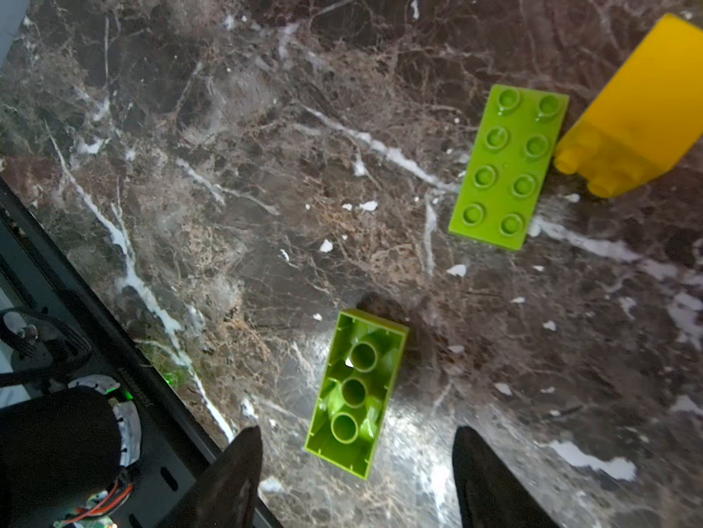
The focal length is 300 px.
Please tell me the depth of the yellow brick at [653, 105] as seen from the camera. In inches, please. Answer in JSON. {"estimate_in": 3.8}
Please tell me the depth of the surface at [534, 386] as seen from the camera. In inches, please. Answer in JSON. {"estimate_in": 5.1}
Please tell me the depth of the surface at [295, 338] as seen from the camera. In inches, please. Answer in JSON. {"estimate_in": 6.5}
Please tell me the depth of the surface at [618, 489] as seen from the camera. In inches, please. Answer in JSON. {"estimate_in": 4.7}
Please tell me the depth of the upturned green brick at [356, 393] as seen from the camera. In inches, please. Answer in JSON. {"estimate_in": 5.3}
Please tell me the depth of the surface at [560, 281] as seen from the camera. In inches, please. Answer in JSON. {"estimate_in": 5.1}
